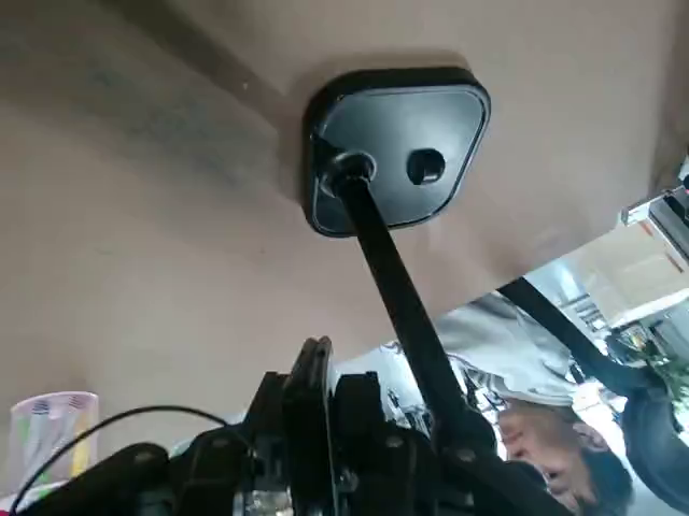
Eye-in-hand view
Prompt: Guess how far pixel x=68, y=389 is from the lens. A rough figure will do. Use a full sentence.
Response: The range from the camera to pixel x=68, y=389 is 456 millimeters.

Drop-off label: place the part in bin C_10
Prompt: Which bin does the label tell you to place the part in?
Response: The label says to place the part in bin C_10.

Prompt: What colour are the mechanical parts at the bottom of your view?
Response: Black

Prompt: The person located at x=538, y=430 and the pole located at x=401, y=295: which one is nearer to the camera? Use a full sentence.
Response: Between the person located at x=538, y=430 and the pole located at x=401, y=295, the one that comes first in depth is the pole.

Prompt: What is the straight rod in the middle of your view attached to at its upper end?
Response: A flat plate with rounded corners

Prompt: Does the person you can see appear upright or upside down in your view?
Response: Upside down

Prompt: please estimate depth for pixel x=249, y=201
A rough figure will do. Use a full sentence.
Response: In camera coordinates, pixel x=249, y=201 has a depth of 293 millimeters.

